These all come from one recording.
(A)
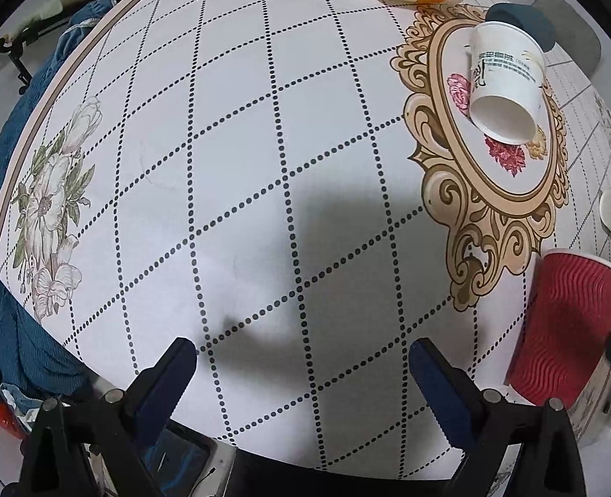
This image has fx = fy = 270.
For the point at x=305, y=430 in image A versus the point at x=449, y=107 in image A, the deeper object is the point at x=449, y=107 in image A.
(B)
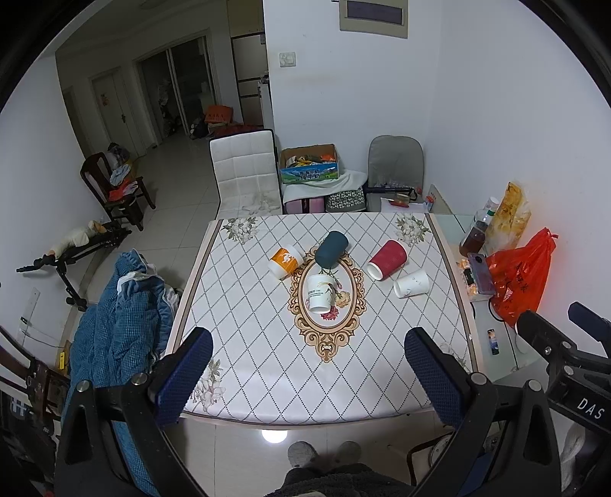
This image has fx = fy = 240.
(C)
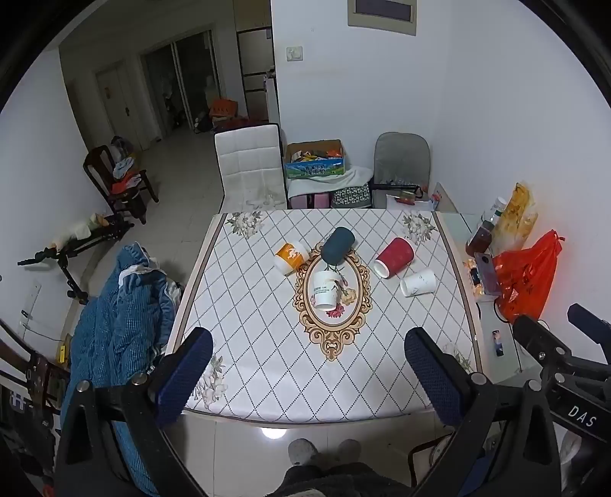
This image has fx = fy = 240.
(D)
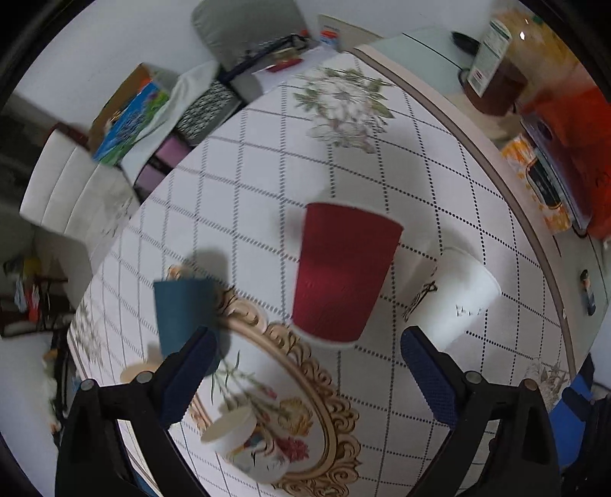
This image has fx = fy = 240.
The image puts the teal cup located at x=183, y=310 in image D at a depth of 19.8 centimeters.
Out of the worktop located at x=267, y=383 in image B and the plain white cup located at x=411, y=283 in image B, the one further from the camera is the plain white cup.
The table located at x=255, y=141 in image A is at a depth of 15.0 centimeters.
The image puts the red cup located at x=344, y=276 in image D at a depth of 16.8 centimeters.
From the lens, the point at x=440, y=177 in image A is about 15.5 centimeters away.
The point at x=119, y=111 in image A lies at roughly 14.7 centimeters from the camera.
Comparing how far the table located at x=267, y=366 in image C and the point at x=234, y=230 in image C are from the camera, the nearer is the table located at x=267, y=366 in image C.
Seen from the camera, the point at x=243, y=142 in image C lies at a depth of 123.3 centimeters.
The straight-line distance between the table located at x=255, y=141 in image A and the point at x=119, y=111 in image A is 12.1 centimeters.
